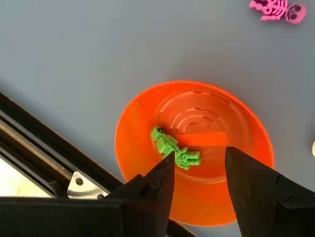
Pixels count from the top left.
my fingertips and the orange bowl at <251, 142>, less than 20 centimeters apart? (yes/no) Yes
